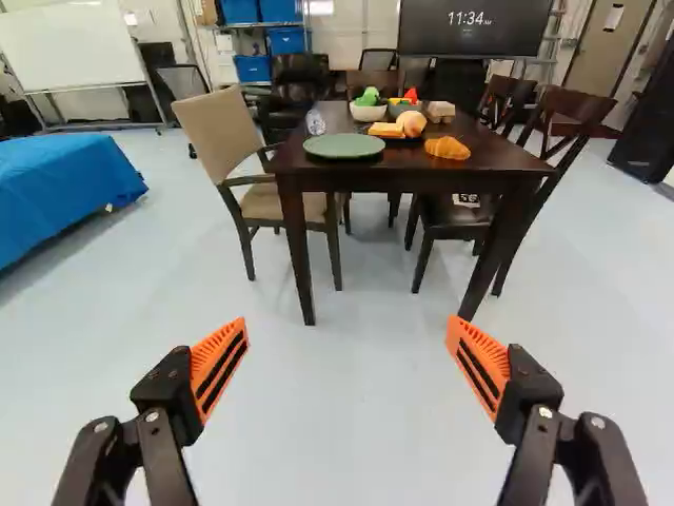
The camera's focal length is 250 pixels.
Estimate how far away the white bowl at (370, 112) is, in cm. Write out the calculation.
Actual size ≈ 13.8 cm
Edge pixels: (351, 111), (385, 114)
Size in pixels = √((385 − 351)² + (114 − 111)²) = 34 px
Depth = focal length × actual size ÷ size in pixels = 250 × 13.8 ÷ 34 = 101.5 cm
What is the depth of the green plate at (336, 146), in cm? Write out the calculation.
Actual size ≈ 24.2 cm
Edge pixels: (303, 146), (384, 146)
Size in pixels = 384 − 303 = 81 px
Depth = focal length × actual size ÷ size in pixels = 250 × 24.2 ÷ 81 = 74.7 cm
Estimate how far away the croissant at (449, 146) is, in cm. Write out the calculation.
Actual size ≈ 12.2 cm
Edge pixels: (424, 144), (468, 149)
Size in pixels = √((468 − 424)² + (149 − 144)²) = 44 px
Depth = focal length × actual size ÷ size in pixels = 250 × 12.2 ÷ 44 = 69.3 cm
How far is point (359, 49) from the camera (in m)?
3.649
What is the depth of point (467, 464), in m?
0.728
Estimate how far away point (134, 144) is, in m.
3.285
